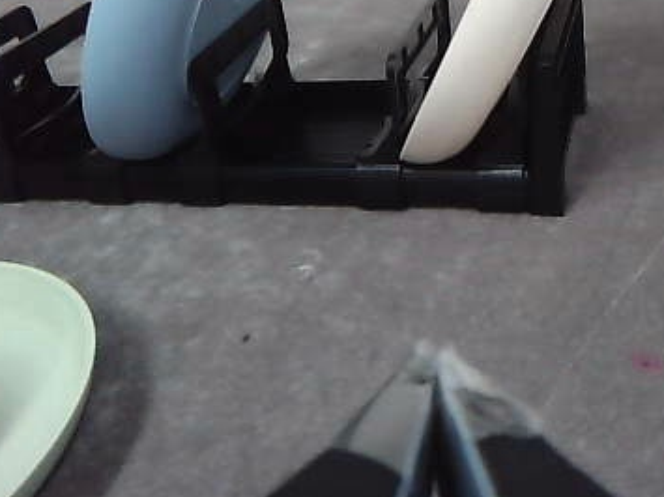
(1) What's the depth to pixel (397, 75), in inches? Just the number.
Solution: 16.7
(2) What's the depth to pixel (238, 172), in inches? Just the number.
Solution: 18.1
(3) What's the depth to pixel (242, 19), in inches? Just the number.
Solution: 18.9
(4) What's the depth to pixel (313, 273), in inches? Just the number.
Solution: 15.5
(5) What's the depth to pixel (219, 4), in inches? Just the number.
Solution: 17.3
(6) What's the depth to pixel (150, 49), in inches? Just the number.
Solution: 15.5
